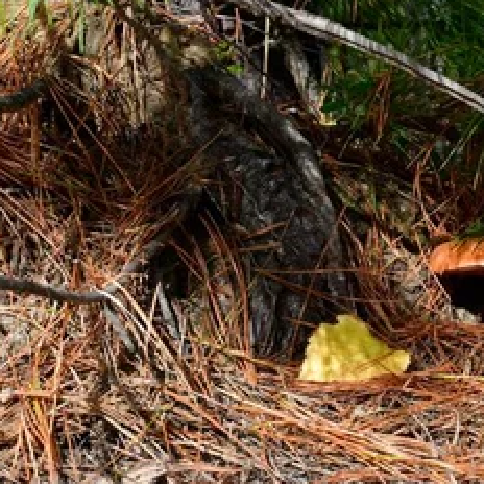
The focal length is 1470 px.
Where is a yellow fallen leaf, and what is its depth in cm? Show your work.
Pixel: (349, 353)
Edge pixels: (305, 353), (409, 355)
Size in pixels = √((409 - 305)² + (355 - 353)²) = 104 px
Actual size ≈ 5.7 cm
Depth = focal length × actual size / size in pixels = 1470 × 5.7 / 104 = 80.6 cm
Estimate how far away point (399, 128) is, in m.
0.909
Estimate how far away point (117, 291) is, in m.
0.768
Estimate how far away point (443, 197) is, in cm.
91.3
